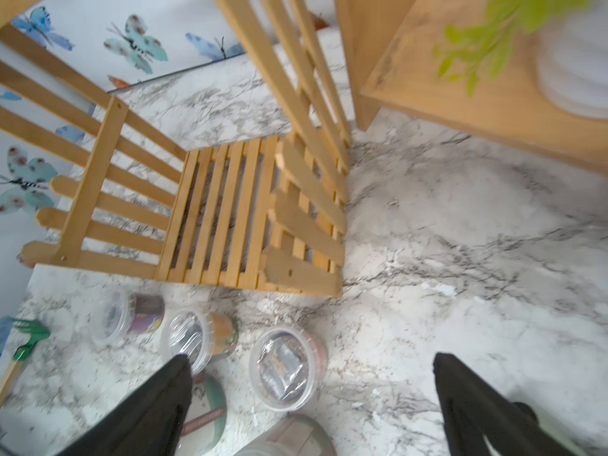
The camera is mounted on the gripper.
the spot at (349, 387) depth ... 0.27 meters
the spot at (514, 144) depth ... 0.21 meters
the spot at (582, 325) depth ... 0.22 meters
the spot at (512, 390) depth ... 0.22 meters
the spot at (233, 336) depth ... 0.33 meters
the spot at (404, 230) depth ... 0.29 meters
